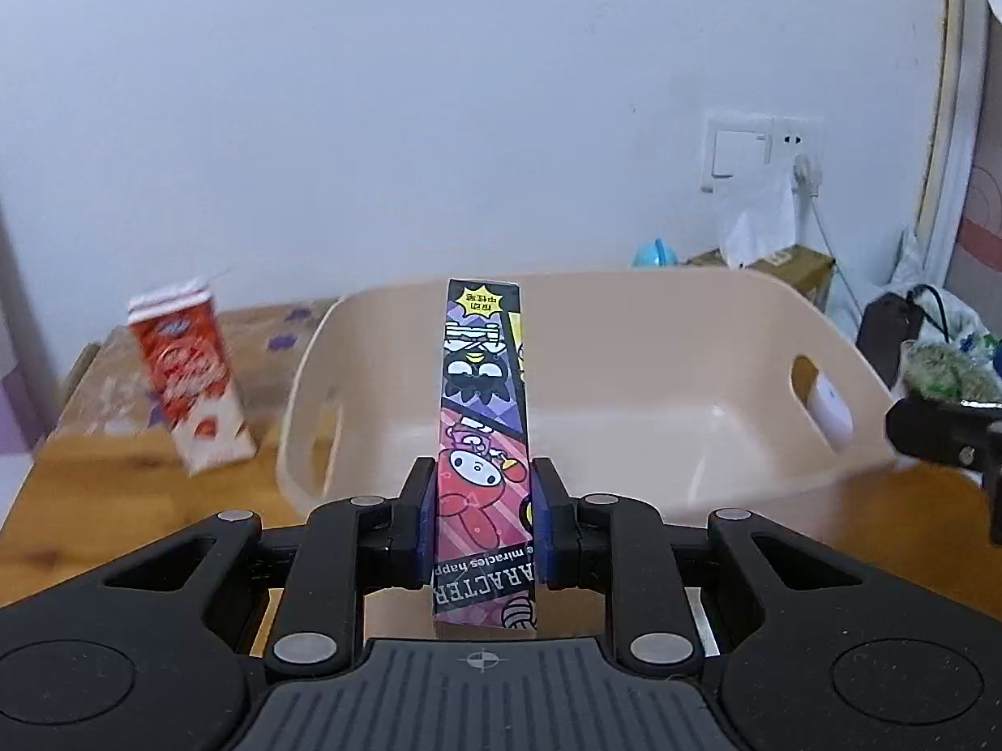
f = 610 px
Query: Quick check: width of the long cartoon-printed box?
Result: 0.8 inches
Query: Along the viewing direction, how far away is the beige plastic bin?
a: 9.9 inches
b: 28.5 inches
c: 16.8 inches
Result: c
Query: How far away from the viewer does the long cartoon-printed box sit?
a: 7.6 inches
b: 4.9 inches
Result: b
